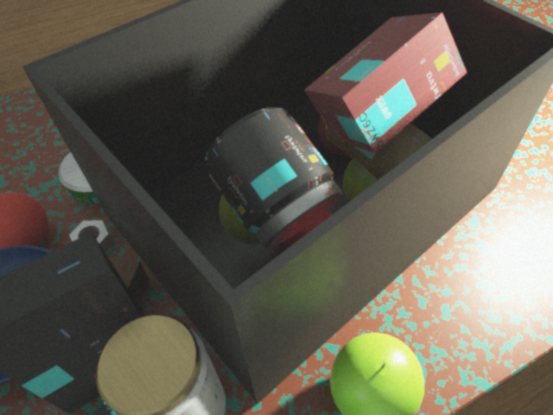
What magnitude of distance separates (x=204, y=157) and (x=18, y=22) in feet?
6.125

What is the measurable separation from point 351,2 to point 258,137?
13.32 inches

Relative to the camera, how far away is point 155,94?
51.2 centimetres

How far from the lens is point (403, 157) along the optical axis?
17.33 inches

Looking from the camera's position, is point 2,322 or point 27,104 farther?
point 27,104

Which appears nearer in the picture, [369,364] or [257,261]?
[369,364]

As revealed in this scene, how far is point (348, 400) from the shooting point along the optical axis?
1.268 ft

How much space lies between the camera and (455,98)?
21.74 inches

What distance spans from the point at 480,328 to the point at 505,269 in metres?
0.084

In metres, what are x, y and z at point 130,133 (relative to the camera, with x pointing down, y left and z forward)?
(-0.082, 0.162, 0.523)

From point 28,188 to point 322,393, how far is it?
45.5cm

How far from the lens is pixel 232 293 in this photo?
10.78 inches

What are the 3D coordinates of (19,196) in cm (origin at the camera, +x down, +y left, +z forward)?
(-1.2, 28.6, 53.2)

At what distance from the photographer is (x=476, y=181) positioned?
491 mm

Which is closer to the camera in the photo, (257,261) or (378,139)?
(378,139)

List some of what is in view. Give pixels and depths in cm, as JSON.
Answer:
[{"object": "jar", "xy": [158, 370], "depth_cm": 33.1}, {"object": "box", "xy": [48, 321], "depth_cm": 33.7}]

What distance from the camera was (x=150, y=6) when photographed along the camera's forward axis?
2087 millimetres

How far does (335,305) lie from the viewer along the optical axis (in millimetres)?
417
